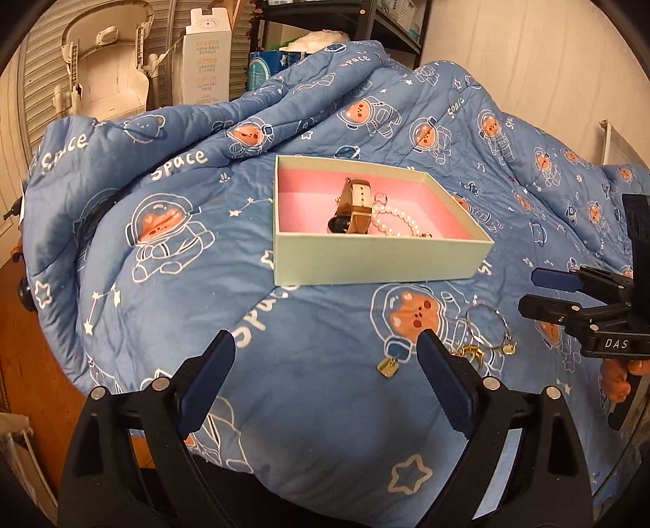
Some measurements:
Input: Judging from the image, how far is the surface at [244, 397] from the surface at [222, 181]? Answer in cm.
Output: 24.8 cm
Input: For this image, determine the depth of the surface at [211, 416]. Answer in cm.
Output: 11.2 cm
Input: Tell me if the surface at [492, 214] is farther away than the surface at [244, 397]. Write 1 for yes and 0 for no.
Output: 1
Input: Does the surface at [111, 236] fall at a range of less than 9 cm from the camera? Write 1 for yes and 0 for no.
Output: 0
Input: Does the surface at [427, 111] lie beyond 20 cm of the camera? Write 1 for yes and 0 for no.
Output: 1
